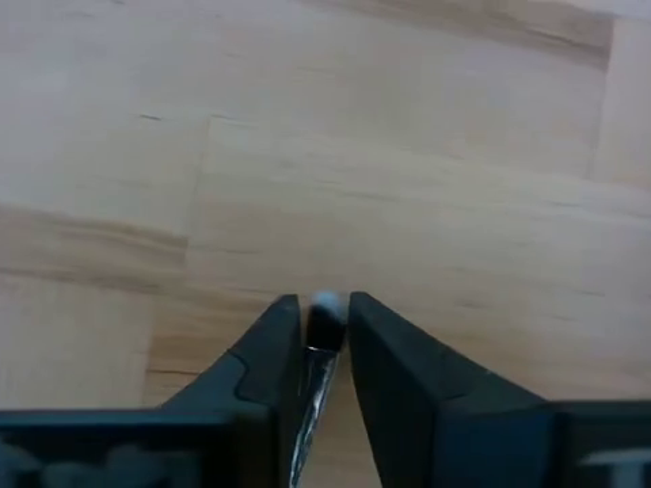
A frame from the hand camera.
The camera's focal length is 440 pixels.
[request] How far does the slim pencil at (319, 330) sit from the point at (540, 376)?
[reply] The actual distance between the point at (540, 376) and the slim pencil at (319, 330) is close to 49 mm.
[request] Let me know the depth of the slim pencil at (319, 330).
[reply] The camera is separated from the slim pencil at (319, 330) by 94 mm.
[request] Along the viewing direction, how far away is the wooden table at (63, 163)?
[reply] The photo places the wooden table at (63, 163) at a depth of 89 mm.
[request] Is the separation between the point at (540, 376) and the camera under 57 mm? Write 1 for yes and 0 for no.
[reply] 0
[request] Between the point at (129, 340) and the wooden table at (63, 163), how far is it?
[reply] The actual distance between the wooden table at (63, 163) and the point at (129, 340) is close to 41 mm.
